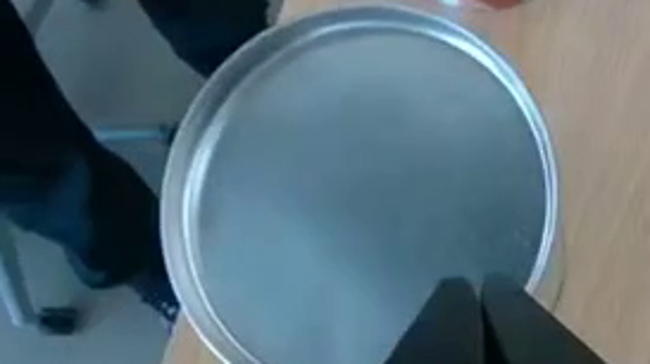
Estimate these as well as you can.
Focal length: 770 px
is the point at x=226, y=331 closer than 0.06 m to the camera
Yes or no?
No

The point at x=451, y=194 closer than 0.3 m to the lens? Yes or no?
Yes

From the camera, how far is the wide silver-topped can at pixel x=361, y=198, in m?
0.130 m

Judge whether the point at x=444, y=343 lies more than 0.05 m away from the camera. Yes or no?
Yes

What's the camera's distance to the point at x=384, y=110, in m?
0.131 m

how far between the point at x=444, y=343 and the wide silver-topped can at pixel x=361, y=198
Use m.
0.052 m

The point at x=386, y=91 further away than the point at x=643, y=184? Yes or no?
No

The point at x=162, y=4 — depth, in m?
0.893 m

